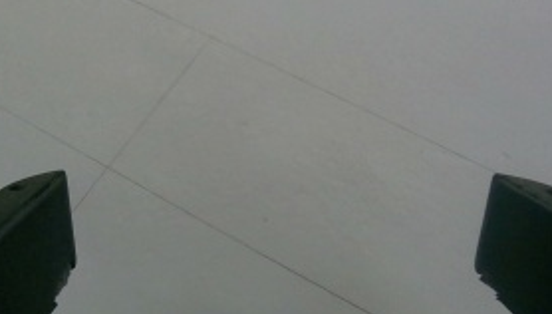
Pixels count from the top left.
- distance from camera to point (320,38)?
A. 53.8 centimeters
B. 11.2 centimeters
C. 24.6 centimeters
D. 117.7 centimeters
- C
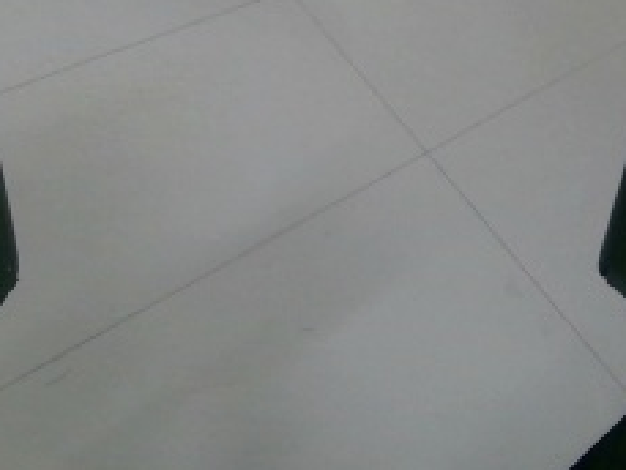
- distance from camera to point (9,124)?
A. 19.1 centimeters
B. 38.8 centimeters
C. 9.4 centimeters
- A
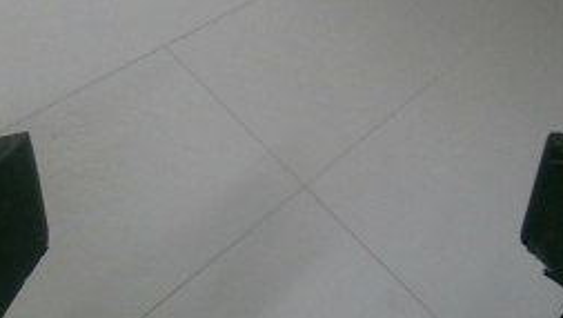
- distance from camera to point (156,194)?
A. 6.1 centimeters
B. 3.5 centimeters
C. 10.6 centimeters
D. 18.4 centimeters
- D
